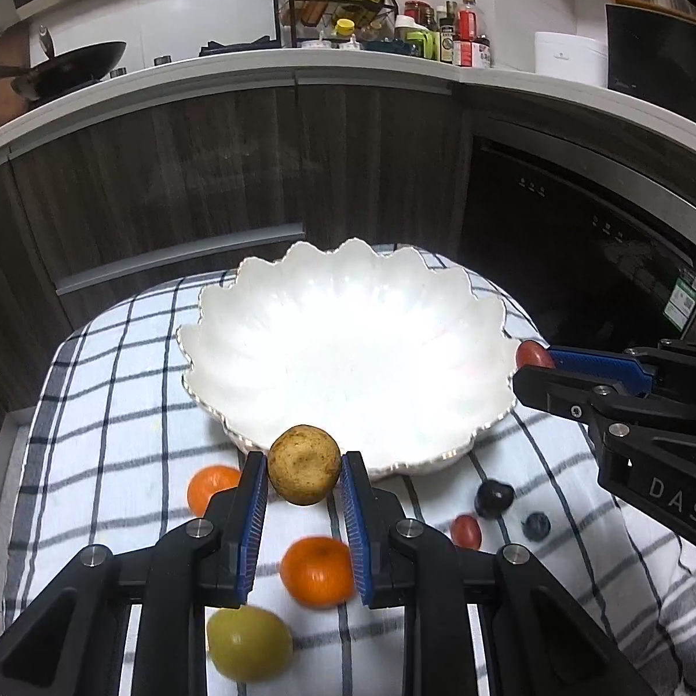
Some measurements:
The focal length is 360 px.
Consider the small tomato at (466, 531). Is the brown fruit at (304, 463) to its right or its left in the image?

left

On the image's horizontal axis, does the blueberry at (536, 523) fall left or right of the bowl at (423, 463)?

right

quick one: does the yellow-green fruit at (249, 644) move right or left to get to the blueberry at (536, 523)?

right

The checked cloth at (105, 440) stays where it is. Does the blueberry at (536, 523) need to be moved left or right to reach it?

left

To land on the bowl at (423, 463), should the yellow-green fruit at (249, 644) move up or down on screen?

up

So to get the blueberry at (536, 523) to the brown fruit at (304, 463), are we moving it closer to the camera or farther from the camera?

closer

